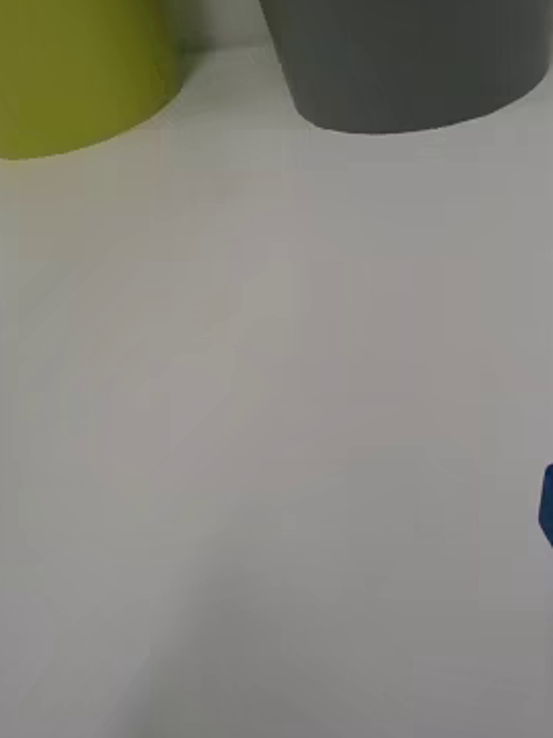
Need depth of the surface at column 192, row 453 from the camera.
Along the camera's viewing axis, the surface at column 192, row 453 is 29.2 centimetres out.

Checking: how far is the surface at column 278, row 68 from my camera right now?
The distance from the camera to the surface at column 278, row 68 is 56.0 centimetres.

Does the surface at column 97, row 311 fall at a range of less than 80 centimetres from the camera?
yes

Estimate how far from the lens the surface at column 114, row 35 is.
The z-distance from the camera to the surface at column 114, row 35 is 49.1 centimetres.

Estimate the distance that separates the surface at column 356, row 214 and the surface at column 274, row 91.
The distance of the surface at column 356, row 214 from the surface at column 274, row 91 is about 18.6 centimetres.

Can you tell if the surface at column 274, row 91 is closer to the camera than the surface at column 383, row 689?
no

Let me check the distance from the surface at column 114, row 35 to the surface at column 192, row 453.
The direct distance between the surface at column 114, row 35 and the surface at column 192, row 453 works out to 32.2 centimetres.

